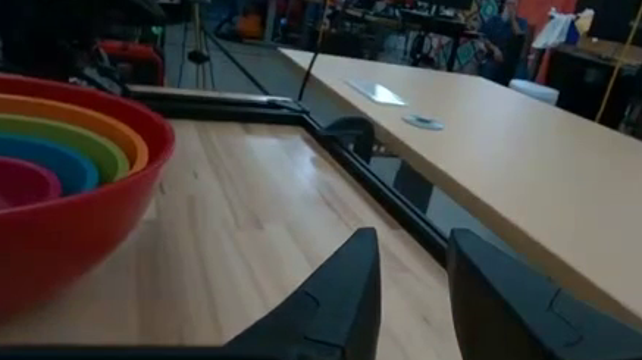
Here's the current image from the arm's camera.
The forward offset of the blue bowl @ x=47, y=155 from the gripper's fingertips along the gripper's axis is 25.6 cm.
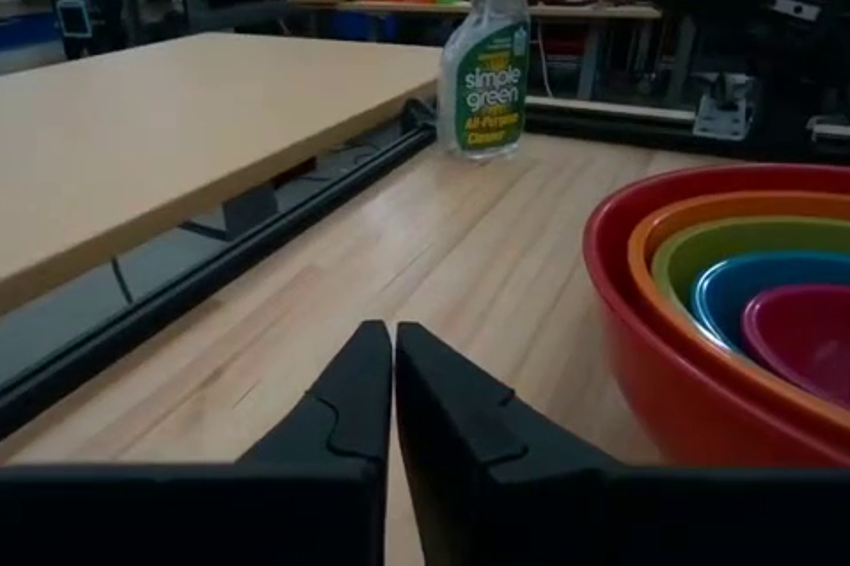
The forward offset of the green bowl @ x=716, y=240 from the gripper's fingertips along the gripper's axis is 19.7 cm.
